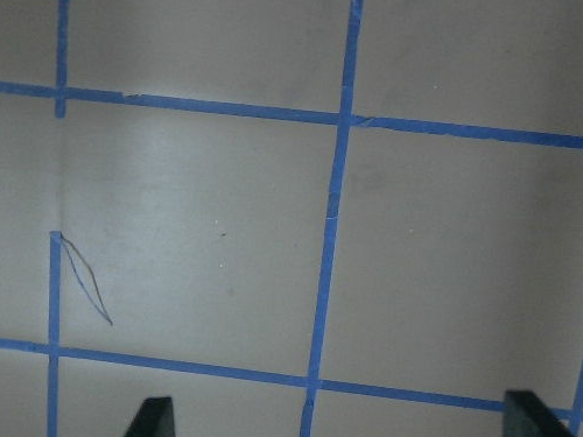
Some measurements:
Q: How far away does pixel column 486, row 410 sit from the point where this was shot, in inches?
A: 19.4 inches
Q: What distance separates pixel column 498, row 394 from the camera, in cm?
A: 49.0 centimetres
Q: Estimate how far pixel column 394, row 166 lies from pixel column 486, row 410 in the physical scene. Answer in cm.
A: 24.0 centimetres
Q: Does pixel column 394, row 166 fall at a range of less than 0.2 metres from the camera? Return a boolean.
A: false
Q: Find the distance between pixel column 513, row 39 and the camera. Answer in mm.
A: 432 millimetres
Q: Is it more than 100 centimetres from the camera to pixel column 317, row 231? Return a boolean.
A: false
